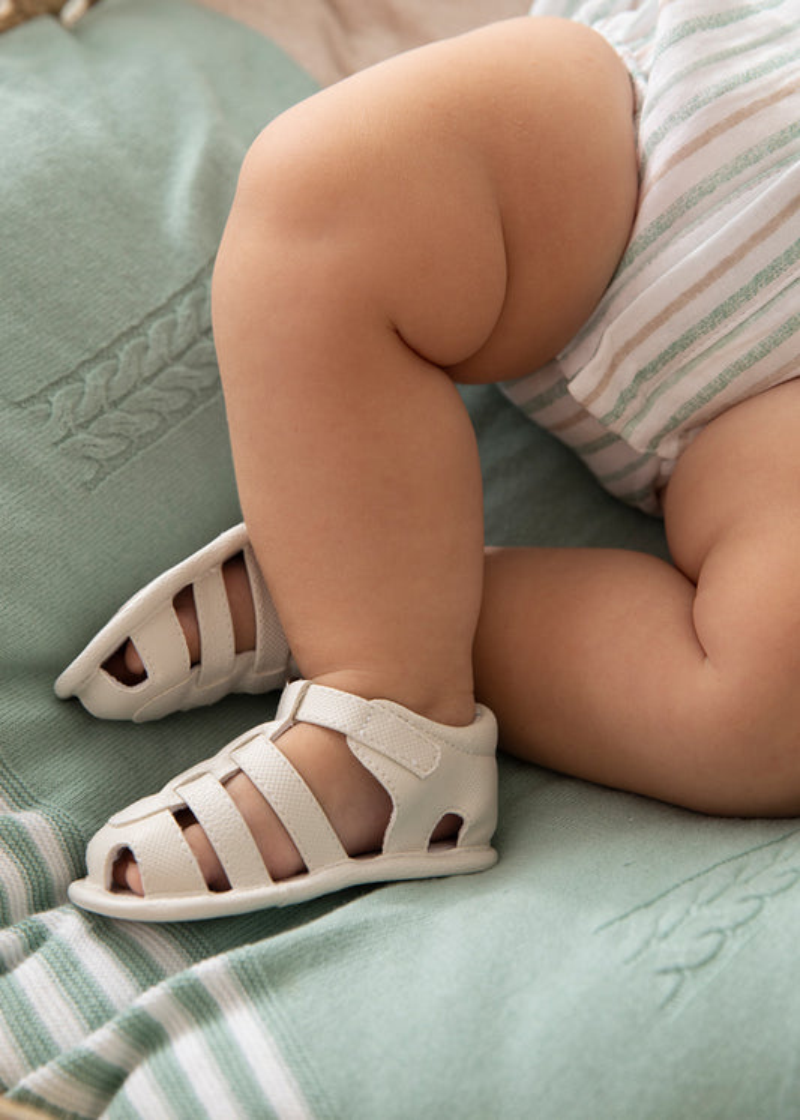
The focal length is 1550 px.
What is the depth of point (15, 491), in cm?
42.6
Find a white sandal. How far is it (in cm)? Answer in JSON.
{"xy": [375, 740], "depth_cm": 38.6}
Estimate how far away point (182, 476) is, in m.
0.46
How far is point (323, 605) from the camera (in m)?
0.40
